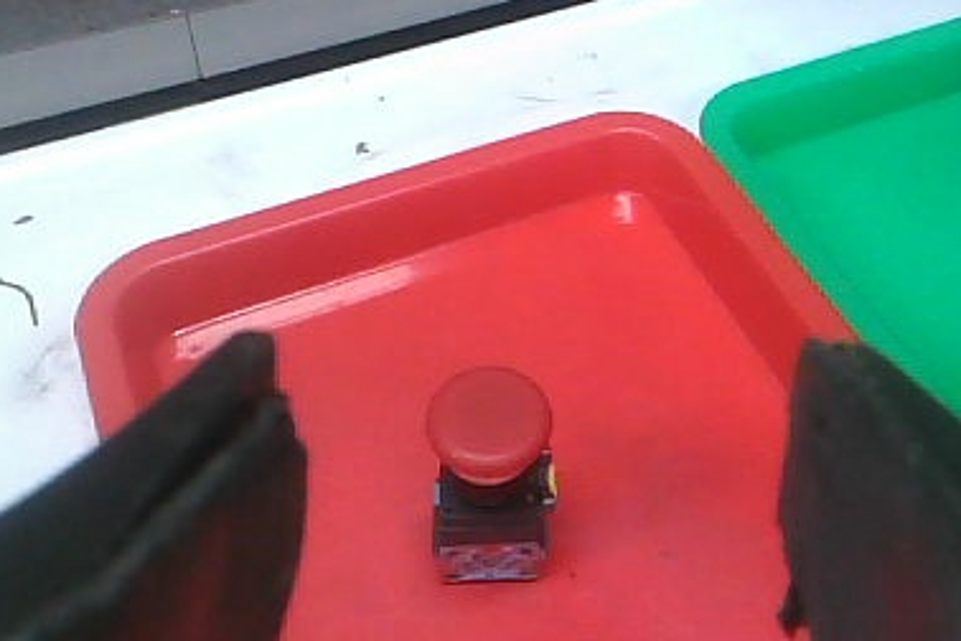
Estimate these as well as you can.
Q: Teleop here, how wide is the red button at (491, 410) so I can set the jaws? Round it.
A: Roughly 4 centimeters.
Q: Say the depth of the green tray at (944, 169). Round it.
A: Roughly 57 centimeters.
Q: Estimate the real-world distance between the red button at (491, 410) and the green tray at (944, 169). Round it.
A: Roughly 28 centimeters.
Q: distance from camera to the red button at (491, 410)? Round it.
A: Roughly 38 centimeters.
